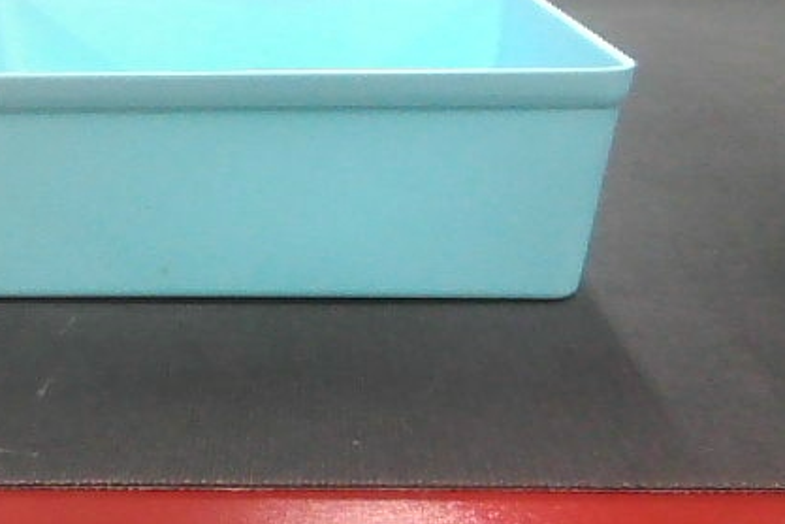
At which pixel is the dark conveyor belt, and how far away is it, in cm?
(725, 296), 39.4 cm
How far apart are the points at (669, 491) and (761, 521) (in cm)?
2.6
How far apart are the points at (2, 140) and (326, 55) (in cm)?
26.5
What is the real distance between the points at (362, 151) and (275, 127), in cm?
3.5
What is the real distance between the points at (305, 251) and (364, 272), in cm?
2.6
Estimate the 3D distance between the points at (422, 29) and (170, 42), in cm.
15.6
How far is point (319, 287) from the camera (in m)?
0.390
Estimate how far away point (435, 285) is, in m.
0.386
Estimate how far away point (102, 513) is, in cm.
28.0
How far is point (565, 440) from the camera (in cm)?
30.4
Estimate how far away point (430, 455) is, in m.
0.297
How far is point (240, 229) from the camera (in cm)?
38.2
